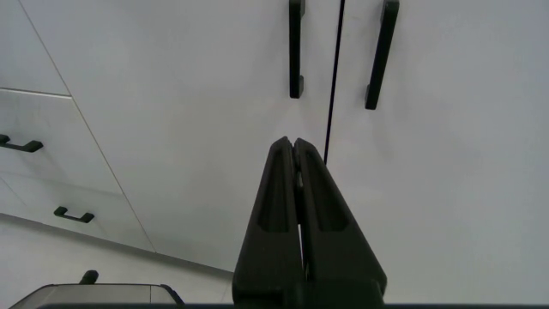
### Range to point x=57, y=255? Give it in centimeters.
81.3 centimeters

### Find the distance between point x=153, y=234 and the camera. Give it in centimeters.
63.2 centimeters

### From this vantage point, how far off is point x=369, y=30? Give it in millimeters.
237 millimeters

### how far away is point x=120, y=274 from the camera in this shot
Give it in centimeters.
75.9 centimeters

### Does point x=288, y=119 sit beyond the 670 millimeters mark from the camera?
no

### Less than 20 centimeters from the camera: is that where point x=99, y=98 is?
no

